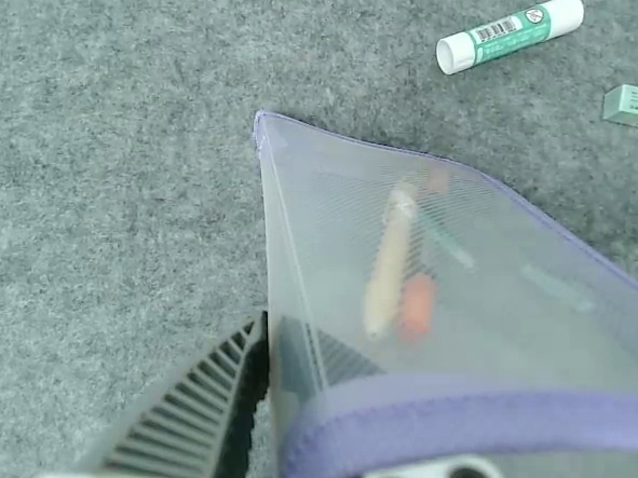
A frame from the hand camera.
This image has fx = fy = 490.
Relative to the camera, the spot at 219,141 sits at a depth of 27.3 cm.
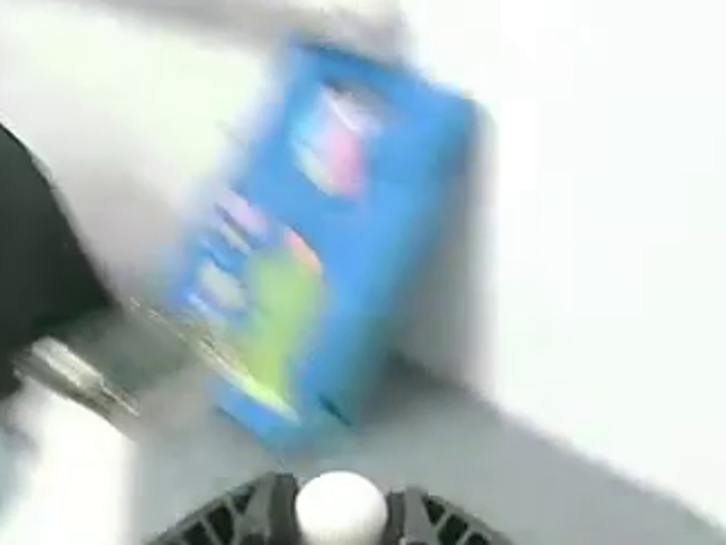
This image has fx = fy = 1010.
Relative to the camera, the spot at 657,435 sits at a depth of 63.5 cm.
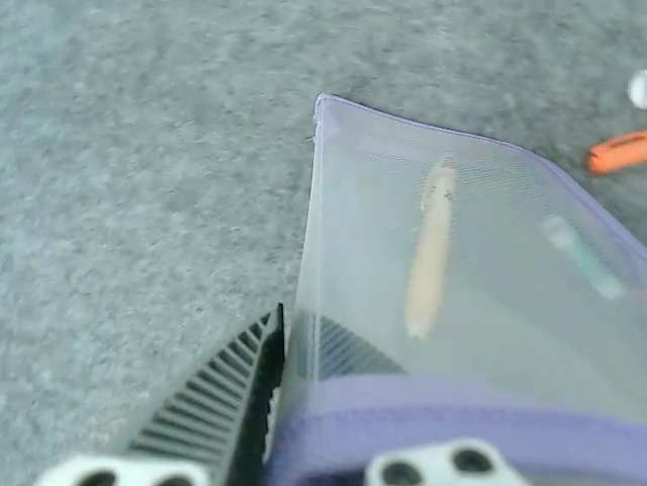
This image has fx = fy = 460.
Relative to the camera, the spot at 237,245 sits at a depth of 26.1 cm.
